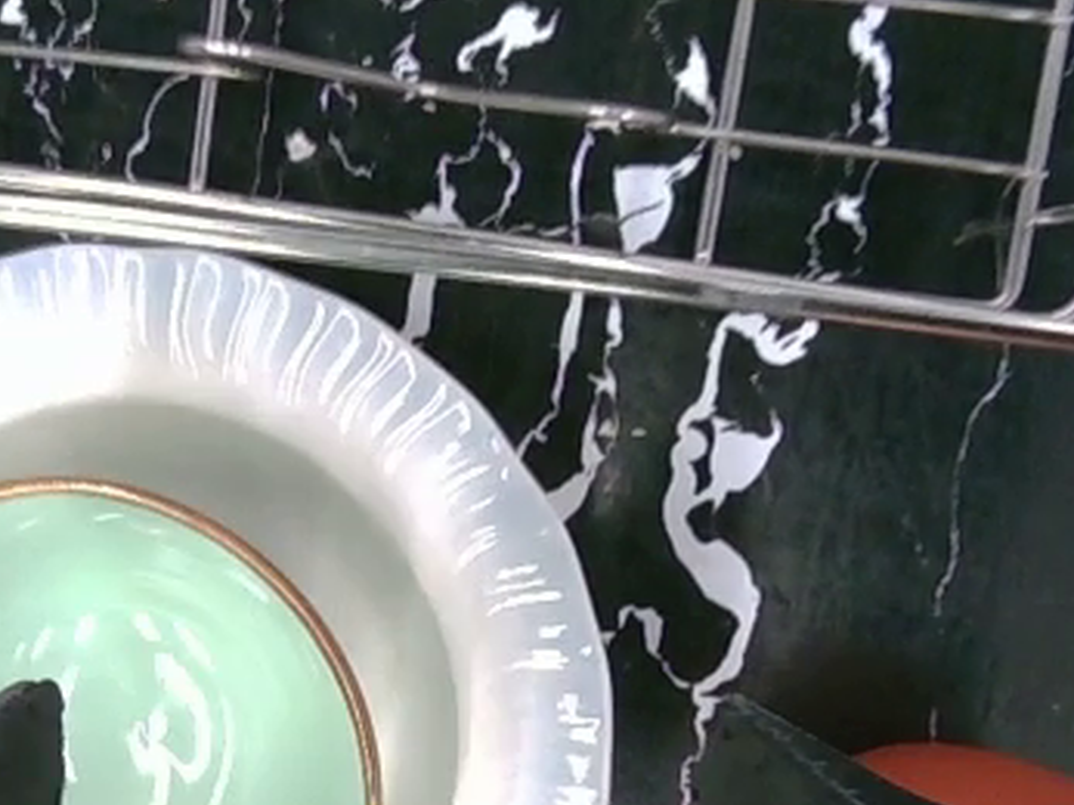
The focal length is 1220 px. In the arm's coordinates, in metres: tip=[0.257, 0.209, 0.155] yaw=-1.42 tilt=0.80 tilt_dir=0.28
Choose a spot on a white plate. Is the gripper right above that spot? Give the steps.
White plate: pixel (465, 524)
Where the gripper would land: (446, 620)
Error right in the image ≈ 0.004 m
Error up in the image ≈ 0.021 m
Image right, in the arm's axes = (cos(yaw), sin(yaw)) = (cos(-1.42), sin(-1.42)) = (0.150, -0.989)
Image up, in the arm's axes = (-sin(yaw), cos(yaw)) = (0.989, 0.150)
Move = error right × image right + error up × image up = 0.004 × (0.150, -0.989) + 0.021 × (0.989, 0.150) = (0.021, -0.001) m
Goal = tip + move = (0.257, 0.209) + (0.021, -0.001) = (0.278, 0.208) m
Distance to move = √(0.021² + (-0.001)²) = 0.021 m
Lined up (within 0.02 m)? 0.021 ≥ 0.02, so no
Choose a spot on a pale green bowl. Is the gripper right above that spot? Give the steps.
Pale green bowl: pixel (159, 651)
Where the gripper would land: (446, 620)
Error right in the image ≈ -0.066 m
Error up in the image ≈ -0.008 m
Image right, in the arm's axes = (cos(yaw), sin(yaw)) = (cos(-1.42), sin(-1.42)) = (0.150, -0.989)
Image up, in the arm's axes = (-sin(yaw), cos(yaw)) = (0.989, 0.150)
Move = error right × image right + error up × image up = -0.066 × (0.150, -0.989) + (-0.008) × (0.989, 0.150) = (-0.018, 0.064) m
Goal = tip + move = (0.257, 0.209) + (-0.018, 0.064) = (0.239, 0.273) m
Distance to move = √((-0.018)² + 0.064²) = 0.066 m
Lined up (within 0.02 m)? 0.066 ≥ 0.02, so no
